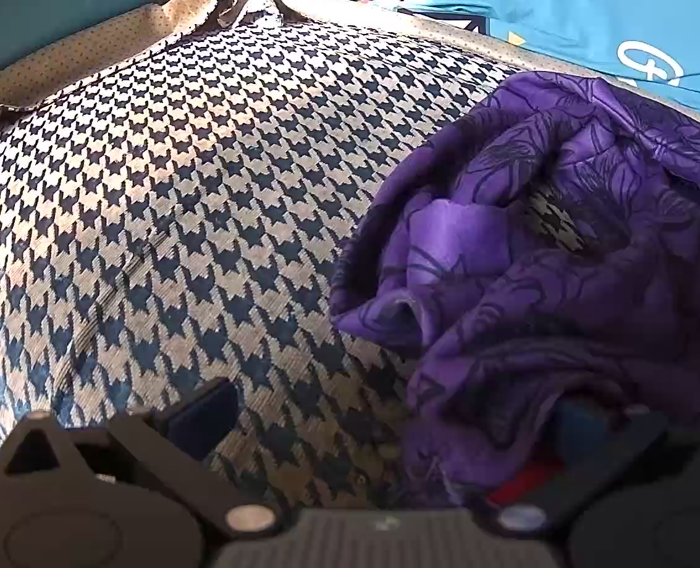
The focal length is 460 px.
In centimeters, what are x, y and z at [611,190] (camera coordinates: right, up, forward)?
(17.9, 6.4, 27.5)

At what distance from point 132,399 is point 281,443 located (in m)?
0.07

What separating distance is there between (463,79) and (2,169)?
1.319ft

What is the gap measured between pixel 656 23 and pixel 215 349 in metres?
0.52

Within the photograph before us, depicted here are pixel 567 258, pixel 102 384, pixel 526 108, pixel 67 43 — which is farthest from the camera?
pixel 67 43

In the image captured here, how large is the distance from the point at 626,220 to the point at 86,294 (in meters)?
0.31

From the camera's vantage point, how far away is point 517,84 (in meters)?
0.32

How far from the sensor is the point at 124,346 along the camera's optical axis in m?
0.19

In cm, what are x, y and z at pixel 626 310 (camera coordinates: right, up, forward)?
(10.7, -1.1, 15.6)

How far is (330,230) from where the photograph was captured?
249mm

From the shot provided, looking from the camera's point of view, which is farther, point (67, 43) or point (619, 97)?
point (67, 43)

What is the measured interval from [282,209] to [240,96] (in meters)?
0.15

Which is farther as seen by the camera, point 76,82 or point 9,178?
point 76,82

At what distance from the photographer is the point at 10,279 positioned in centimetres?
20.8

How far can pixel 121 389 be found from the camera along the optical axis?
178 mm

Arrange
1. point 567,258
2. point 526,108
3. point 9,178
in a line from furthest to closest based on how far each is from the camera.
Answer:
point 526,108, point 9,178, point 567,258

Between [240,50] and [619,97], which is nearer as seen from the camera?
[619,97]

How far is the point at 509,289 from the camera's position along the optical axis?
14.6 centimetres

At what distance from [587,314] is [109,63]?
0.49 meters

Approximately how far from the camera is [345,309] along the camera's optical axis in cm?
18.9

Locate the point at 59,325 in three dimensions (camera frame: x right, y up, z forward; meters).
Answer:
(-0.144, -0.021, 0.194)

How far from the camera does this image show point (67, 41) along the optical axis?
13.99 inches

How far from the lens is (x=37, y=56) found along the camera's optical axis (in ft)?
1.08
